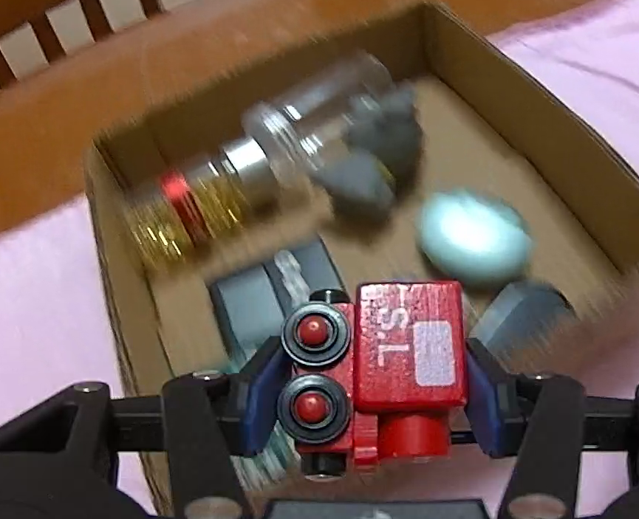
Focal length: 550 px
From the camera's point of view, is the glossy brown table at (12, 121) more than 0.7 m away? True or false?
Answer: false
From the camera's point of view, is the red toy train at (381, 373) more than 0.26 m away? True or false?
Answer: false
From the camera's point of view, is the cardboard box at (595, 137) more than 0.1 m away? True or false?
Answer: true
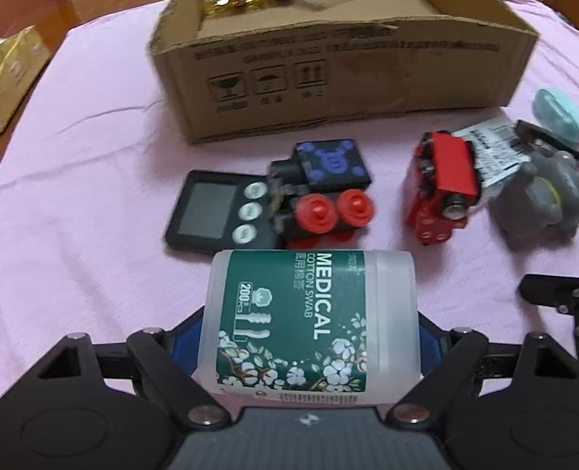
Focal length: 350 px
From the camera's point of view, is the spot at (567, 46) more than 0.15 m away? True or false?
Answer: true
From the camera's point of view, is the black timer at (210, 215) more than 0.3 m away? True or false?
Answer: false
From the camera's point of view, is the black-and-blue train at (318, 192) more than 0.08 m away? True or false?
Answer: true
